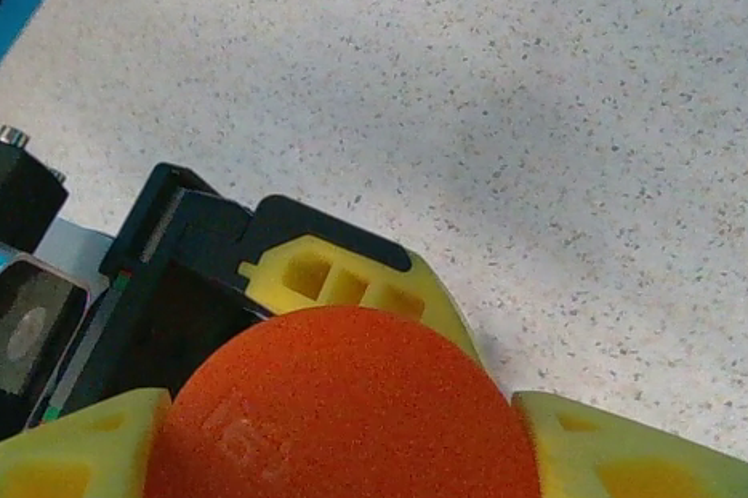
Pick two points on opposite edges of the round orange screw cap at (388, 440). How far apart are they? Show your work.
True size ≈ 4.5 cm
Edge pixels: (156, 440), (527, 440)
Apparent size = 527 − 156 = 371 px
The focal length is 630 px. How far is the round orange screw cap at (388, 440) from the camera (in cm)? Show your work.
Depth = focal length × true size ÷ apparent size = 630 × 4.5 ÷ 371 = 7.6 cm
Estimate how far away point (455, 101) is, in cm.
38.0
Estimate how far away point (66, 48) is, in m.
0.55
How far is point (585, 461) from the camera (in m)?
0.07
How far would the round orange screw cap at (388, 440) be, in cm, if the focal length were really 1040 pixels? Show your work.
Depth = focal length × true size ÷ apparent size = 1040 × 4.5 ÷ 371 = 12.6 cm
